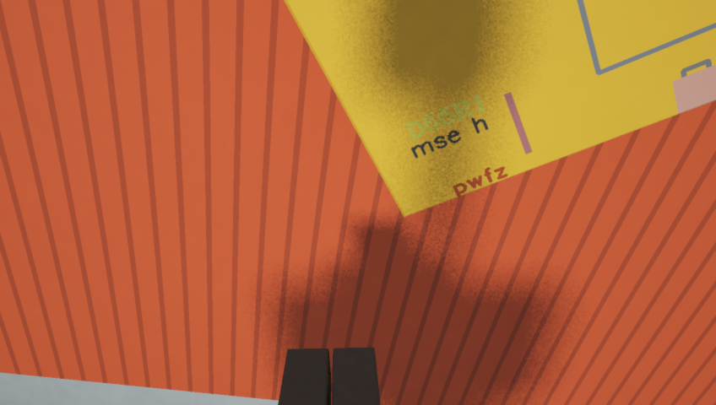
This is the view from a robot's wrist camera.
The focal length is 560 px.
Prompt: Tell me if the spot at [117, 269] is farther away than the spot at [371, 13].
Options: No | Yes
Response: Yes

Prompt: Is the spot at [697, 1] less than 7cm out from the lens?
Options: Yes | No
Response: No

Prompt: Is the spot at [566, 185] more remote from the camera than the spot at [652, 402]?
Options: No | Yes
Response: No

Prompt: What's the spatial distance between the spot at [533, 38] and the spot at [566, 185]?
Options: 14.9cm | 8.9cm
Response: 8.9cm

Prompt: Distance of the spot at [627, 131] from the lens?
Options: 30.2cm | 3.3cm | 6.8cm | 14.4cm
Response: 14.4cm

